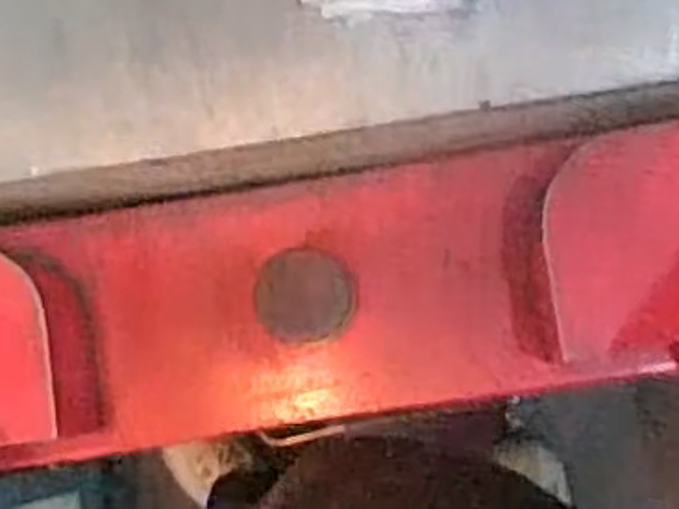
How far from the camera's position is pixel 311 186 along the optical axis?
685mm

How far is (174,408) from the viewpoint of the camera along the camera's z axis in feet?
2.218

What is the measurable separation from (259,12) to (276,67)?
0.034 m

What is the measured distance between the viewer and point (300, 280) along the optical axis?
0.682 metres

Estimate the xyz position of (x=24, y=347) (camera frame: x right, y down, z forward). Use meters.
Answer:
(-0.179, 0.053, 0.606)

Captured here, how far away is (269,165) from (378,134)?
67 millimetres

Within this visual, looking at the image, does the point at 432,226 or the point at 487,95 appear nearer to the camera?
the point at 487,95

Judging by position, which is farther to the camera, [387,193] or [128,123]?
[387,193]

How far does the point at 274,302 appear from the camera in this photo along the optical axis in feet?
2.237

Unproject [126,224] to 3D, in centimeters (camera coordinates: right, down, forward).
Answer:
(-13.6, -1.9, 68.7)

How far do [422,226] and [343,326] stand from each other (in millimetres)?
81

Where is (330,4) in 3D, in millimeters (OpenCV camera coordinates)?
(-5, -133, 582)

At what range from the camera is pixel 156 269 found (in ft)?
2.249

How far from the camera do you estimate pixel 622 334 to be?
589 mm

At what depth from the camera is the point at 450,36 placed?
58.1 cm

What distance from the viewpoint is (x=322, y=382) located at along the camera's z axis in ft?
2.209

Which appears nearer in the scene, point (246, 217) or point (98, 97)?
point (98, 97)

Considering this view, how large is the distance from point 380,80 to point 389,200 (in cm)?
11.5

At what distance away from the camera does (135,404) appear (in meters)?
0.677

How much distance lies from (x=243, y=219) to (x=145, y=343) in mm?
101

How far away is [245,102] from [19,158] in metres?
0.130
